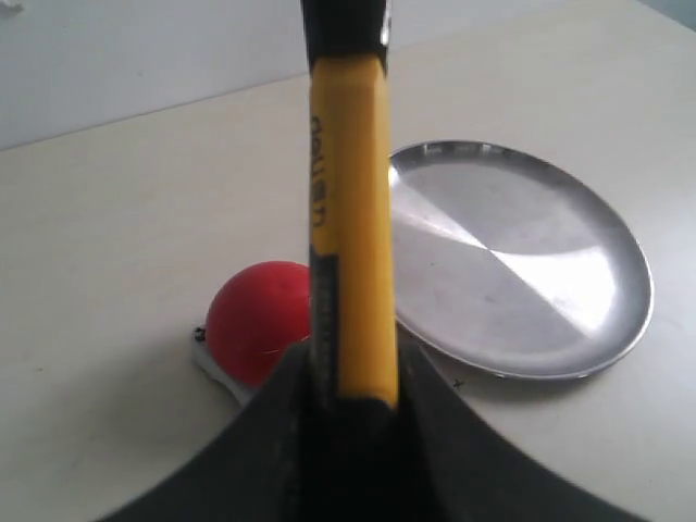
I'd like to know how much farther point <669, 65> is than point <107, 119> from where the camera is. [millimeters] Number only. Answer: 230
I'd like to know how much farther point <674, 69> is than point <245, 479> from where the camera is. [millimeters] Number only. Answer: 682
I'd like to know how much farther point <614, 456> is than point <338, 261> from where the camera is. [millimeters] Number only. Answer: 274
Estimate the camera's range to point <250, 116>. [millimeters] Number only. Answer: 566
Any idea how far point <614, 456> is from point <245, 479> (millimeters)? Number only. Answer: 369
How much distance lies between point <107, 119> and point <674, 69>, point to point (millimeters)? Number only. Answer: 732
